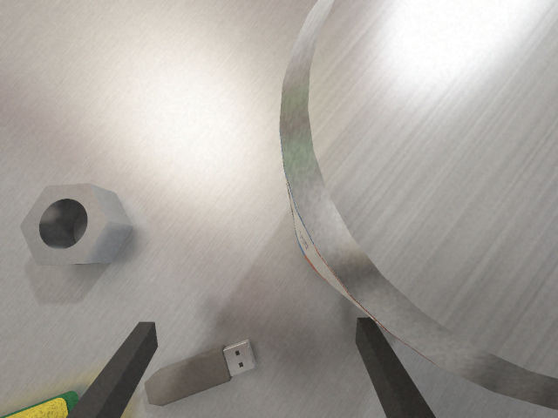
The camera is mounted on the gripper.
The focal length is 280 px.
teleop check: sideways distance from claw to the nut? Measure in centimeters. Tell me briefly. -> 10 centimeters left.
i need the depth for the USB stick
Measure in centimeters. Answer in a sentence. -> I'd say 13 centimeters.
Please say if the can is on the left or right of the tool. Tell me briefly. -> Right.
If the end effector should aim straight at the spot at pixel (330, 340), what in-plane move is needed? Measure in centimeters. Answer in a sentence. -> Slide 3 centimeters right and 2 centimeters down.
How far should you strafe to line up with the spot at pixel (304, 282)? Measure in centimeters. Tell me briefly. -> Best guess: 2 centimeters right.
